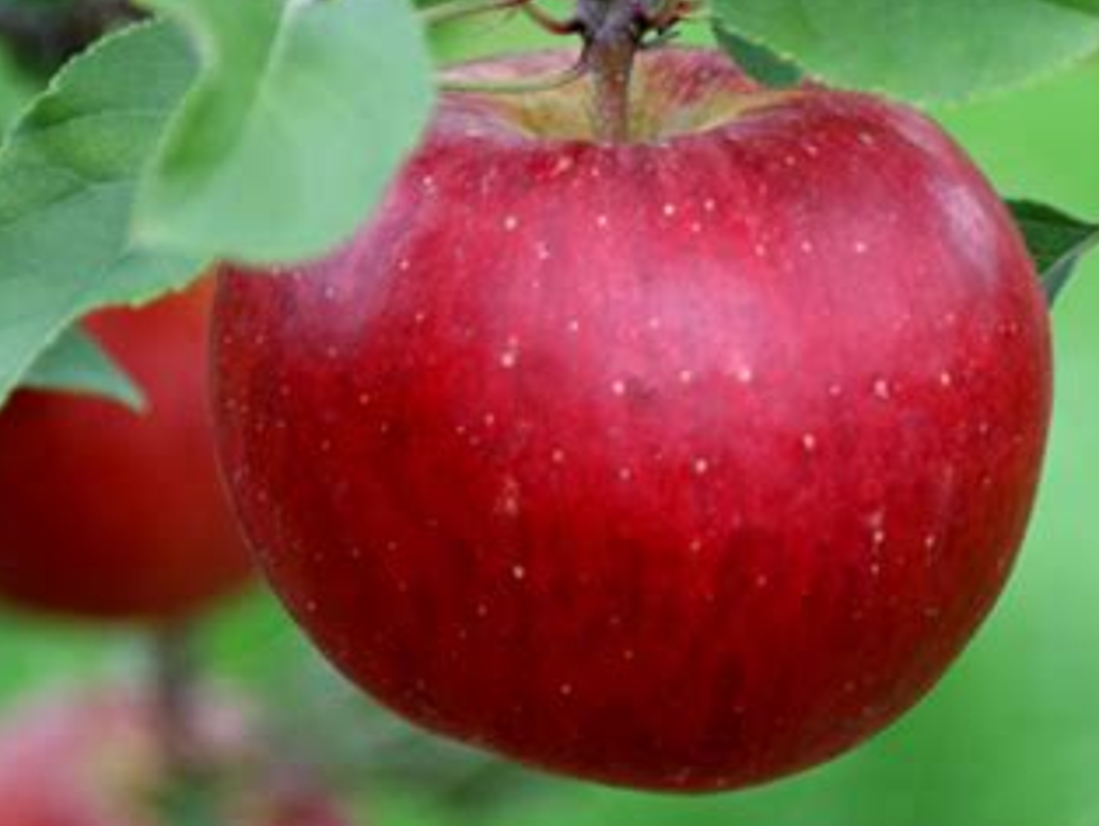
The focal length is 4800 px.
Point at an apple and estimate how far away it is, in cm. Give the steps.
Position in the image: (649, 421)
Opposite edges: (229, 484), (1048, 358)
Span in the image = sqrt((1048 - 229)**2 + (484 - 358)**2) = 829 px
Real span ~ 8.2 cm
Distance = focal length * real span / span in the image = 4800 * 8.2 / 829 = 47.5 cm
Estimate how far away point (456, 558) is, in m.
0.47
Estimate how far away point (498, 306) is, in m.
0.46
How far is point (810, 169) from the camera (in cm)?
47.6
